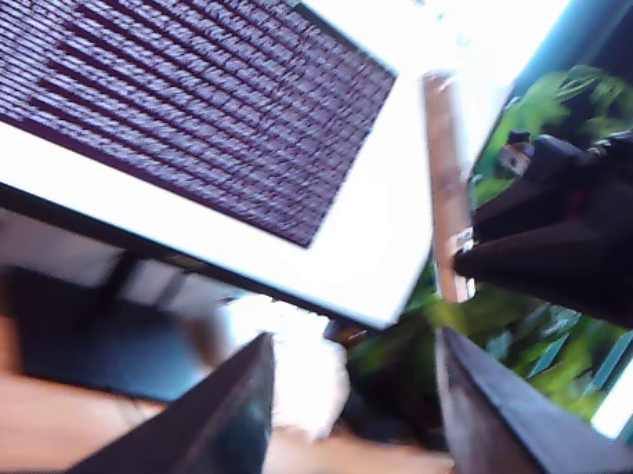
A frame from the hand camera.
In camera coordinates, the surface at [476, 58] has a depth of 66.0 cm.
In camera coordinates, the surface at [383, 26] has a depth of 59.0 cm.
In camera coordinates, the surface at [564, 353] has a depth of 84.0 cm.
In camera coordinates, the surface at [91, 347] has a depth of 58.2 cm.
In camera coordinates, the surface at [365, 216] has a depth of 65.1 cm.
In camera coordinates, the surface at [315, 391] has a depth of 69.2 cm.
